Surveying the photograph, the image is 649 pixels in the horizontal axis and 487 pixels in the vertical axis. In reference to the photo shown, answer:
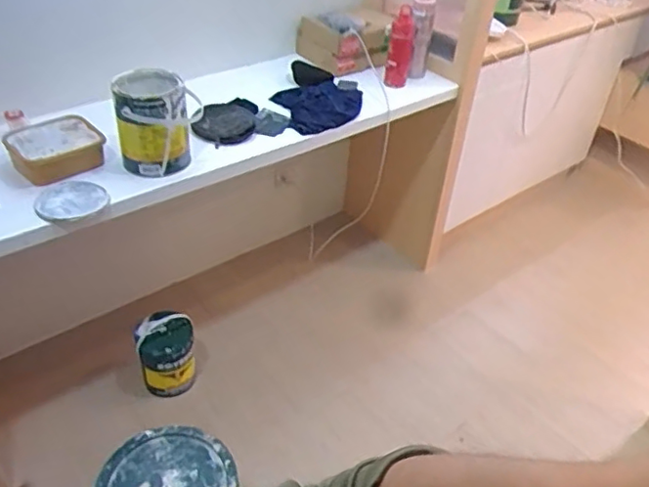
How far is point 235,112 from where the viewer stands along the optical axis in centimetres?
165.4

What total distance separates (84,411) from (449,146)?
59.86 inches

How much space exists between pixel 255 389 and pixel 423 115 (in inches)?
41.62

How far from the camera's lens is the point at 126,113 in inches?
52.23

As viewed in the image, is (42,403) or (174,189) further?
(42,403)

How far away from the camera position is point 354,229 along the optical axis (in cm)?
242.4

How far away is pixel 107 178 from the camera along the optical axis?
1408 mm

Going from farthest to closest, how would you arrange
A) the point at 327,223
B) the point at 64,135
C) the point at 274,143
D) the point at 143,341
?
1. the point at 327,223
2. the point at 143,341
3. the point at 274,143
4. the point at 64,135

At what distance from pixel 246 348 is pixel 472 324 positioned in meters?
0.788

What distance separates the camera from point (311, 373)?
6.371 feet

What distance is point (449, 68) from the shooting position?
6.403 feet

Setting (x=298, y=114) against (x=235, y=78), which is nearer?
(x=298, y=114)

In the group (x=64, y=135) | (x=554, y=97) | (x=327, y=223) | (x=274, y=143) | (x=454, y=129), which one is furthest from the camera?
(x=327, y=223)

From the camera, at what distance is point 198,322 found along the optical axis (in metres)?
2.136

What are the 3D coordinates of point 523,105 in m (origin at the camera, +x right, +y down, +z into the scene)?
(0.793, -0.551, 2.405)

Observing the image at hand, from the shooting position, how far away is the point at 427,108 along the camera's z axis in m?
1.996

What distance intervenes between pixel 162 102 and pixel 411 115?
0.956m

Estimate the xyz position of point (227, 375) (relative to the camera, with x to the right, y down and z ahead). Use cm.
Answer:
(-31.1, 42.1, 193.2)

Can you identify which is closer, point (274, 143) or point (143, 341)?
point (274, 143)

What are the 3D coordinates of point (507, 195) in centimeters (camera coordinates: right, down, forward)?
(86.8, -22.9, 285.7)

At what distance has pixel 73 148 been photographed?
143.8 centimetres

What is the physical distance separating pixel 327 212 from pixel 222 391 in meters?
0.995

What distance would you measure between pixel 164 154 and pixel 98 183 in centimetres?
16.7
